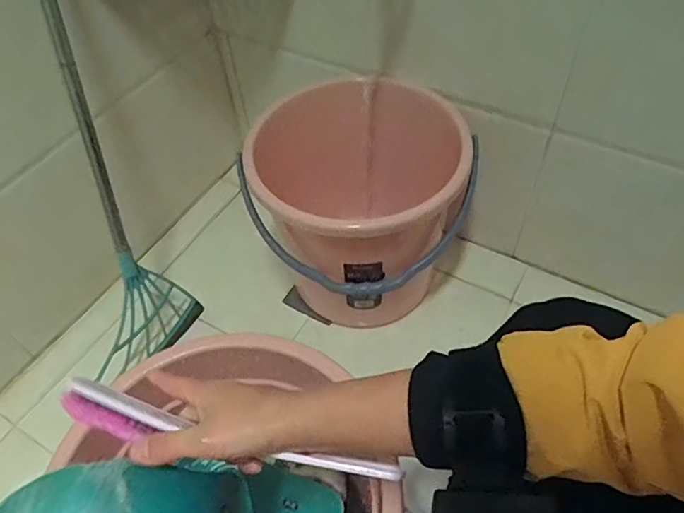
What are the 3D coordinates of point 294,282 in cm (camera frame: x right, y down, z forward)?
(-8.1, 4.4, 91.3)

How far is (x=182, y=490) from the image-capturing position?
0.382 metres

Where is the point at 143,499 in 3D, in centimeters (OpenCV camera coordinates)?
(-13.0, 15.9, 35.3)

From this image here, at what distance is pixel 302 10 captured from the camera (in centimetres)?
80.9

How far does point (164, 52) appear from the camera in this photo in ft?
2.904

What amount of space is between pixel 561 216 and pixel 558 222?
1.4cm

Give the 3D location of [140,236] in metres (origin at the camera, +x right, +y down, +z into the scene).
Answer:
(-0.370, -0.037, 0.992)

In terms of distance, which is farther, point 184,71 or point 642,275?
point 184,71

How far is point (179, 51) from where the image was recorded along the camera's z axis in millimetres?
905

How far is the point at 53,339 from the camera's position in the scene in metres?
0.906

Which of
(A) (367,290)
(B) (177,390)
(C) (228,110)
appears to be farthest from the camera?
(C) (228,110)

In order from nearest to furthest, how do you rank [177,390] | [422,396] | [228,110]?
[422,396], [177,390], [228,110]

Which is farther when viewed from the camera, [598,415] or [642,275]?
[642,275]

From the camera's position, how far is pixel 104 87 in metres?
0.832

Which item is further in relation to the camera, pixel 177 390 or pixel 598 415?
pixel 177 390

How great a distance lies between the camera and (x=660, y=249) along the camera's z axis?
755 mm

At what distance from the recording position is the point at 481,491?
31.1cm

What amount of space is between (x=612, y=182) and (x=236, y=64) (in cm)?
65.3

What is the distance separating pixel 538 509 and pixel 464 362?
9.1 cm

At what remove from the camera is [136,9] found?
30.76 inches

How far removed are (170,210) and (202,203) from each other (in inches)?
2.77

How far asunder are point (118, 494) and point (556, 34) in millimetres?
647

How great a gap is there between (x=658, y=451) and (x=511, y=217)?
2.096ft
